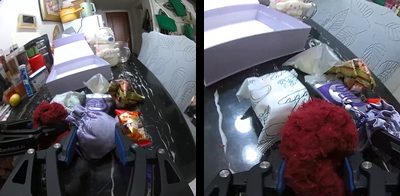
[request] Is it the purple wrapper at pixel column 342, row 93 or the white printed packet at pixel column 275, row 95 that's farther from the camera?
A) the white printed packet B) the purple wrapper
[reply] B
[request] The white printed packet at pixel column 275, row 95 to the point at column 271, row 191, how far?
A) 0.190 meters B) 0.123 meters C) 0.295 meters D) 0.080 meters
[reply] D
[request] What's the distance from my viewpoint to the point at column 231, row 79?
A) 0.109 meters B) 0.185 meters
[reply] B
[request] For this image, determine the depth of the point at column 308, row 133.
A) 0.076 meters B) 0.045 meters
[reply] A
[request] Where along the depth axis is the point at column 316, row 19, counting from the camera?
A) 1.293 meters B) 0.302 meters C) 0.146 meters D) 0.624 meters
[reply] D
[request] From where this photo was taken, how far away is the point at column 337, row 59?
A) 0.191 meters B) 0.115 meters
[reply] A
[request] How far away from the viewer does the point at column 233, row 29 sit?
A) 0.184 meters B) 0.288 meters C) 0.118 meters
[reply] B
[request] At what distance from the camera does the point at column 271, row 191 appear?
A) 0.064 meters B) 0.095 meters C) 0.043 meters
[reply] A
